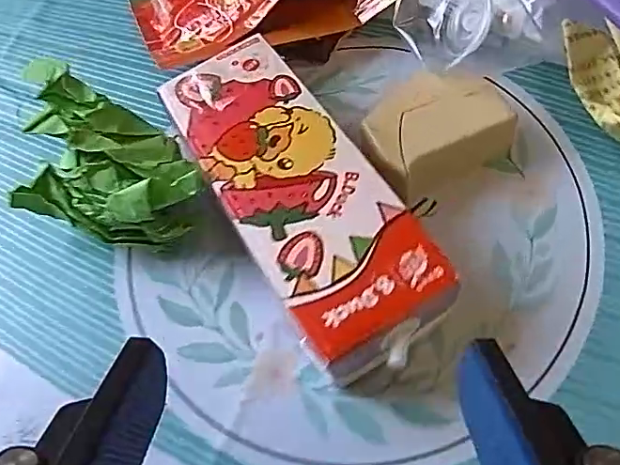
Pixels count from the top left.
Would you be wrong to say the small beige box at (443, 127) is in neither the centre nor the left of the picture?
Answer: no
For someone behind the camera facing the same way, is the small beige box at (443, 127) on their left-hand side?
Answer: no
